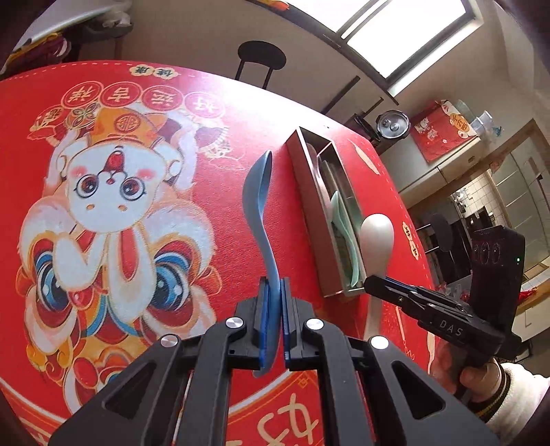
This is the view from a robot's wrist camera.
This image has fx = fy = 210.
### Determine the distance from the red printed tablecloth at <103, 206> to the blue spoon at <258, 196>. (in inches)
I'd say 6.2 inches.

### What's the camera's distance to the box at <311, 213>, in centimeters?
The depth is 28.4 centimeters.

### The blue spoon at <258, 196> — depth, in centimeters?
12.4 centimeters.

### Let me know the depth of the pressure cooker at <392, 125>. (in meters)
Around 1.281 meters.

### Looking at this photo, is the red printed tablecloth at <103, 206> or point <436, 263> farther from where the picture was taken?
Point <436, 263> lies farther out.

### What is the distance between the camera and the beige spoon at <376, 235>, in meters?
Estimated at 0.185 meters.

